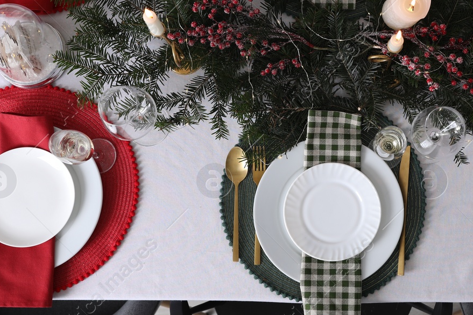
Operator: Tell me how wide the green round placemat at (276, 273) is. Reply in plain English.
Robot: About 35.0 cm, judging by the image.
Operator: How far does the camera sit from the folded napkin at (333, 277)? Reply in plain English.
Robot: Somewhere near 105.3 cm.
Operator: Distance of the red round placemat at (62, 118) from the lens? Reply in plain English.
Robot: Approximately 110.3 cm.
